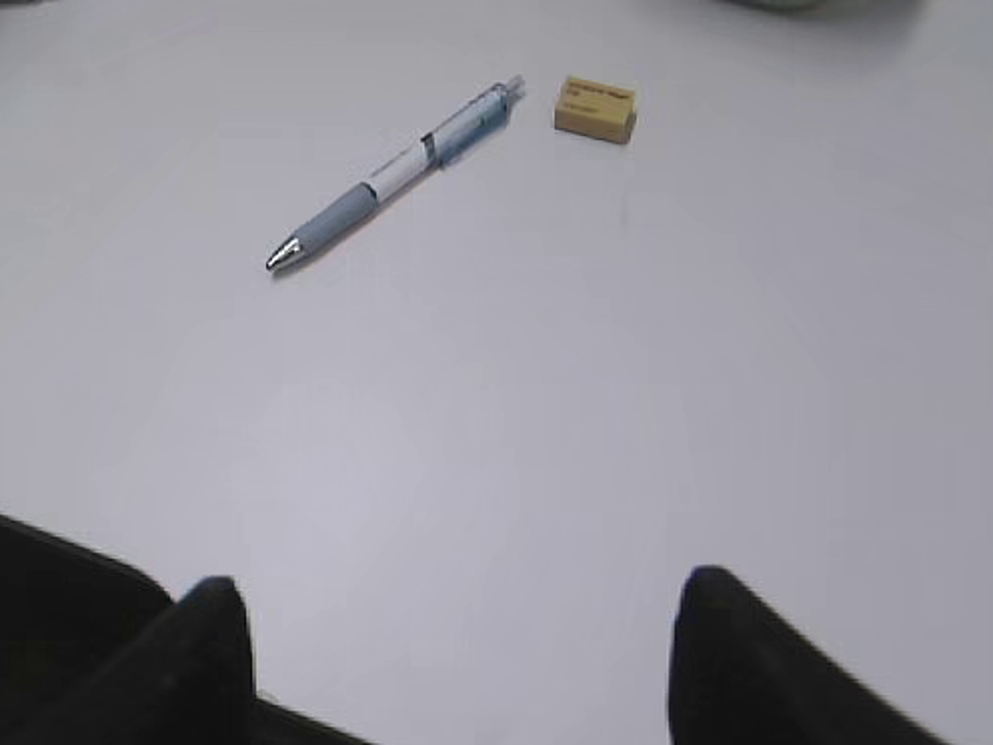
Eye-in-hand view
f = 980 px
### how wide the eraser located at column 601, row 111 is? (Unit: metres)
Something like 0.023 metres.

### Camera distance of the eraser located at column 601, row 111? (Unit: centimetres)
Somewhere near 42.5 centimetres.

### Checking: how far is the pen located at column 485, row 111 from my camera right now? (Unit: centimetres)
42.6 centimetres.

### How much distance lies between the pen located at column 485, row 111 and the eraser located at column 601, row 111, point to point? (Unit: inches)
approx 2.0 inches

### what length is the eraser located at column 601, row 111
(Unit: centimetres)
Around 3.4 centimetres long.

